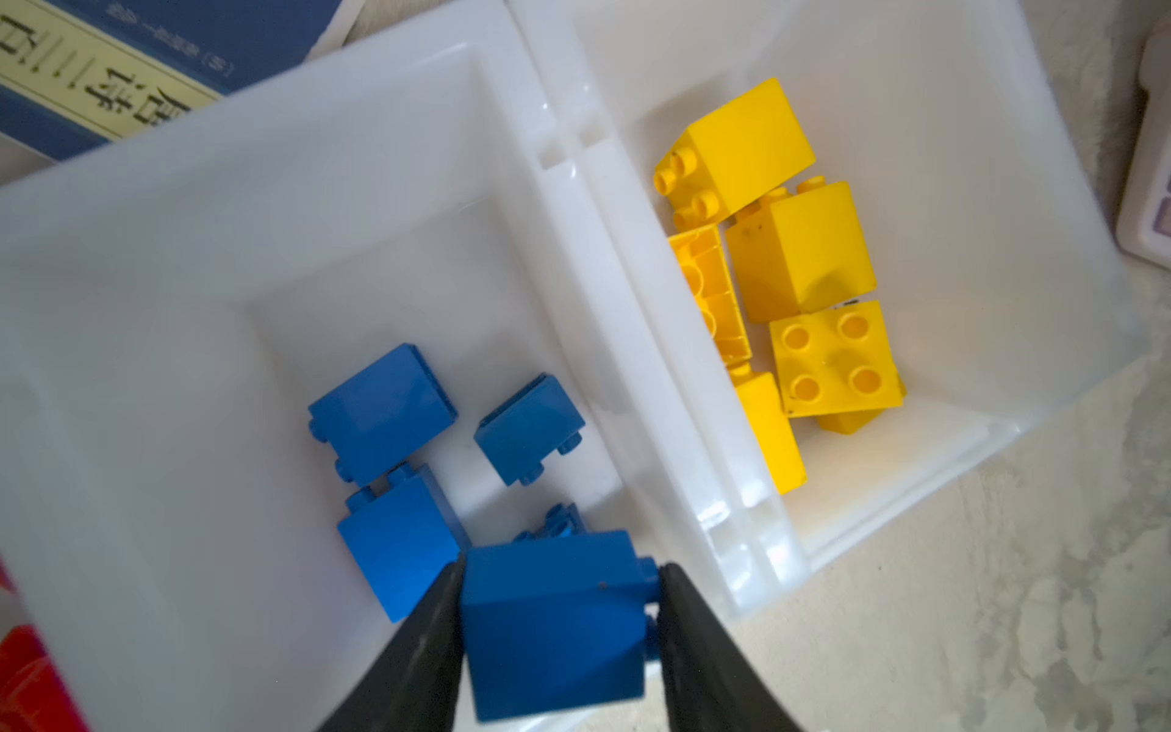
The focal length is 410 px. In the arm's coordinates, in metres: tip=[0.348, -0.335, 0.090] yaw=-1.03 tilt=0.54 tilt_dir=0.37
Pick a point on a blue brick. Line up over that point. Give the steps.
Blue brick: at (551, 627)
Spot straight below the gripper: (564, 593)
Gap right in the picture ≈ -0.004 m
Gap up in the picture ≈ -0.001 m
Picture right, in the arm's axes = (cos(yaw), sin(yaw)) = (cos(-1.03), sin(-1.03)) = (0.515, -0.857)
Picture up, in the arm's axes = (-sin(yaw), cos(yaw)) = (0.857, 0.515)
Move = gap right * picture right + gap up * picture up = -0.004 * (0.515, -0.857) + (-0.001) * (0.857, 0.515) = (-0.003, 0.003) m
Target = tip + move = (0.348, -0.335) + (-0.003, 0.003) = (0.345, -0.332) m
Distance to move = sqrt((-0.003)^2 + 0.003^2) = 0.004 m
Lined up before moving (within 0.02 m)? 0.004 < 0.02, so yes
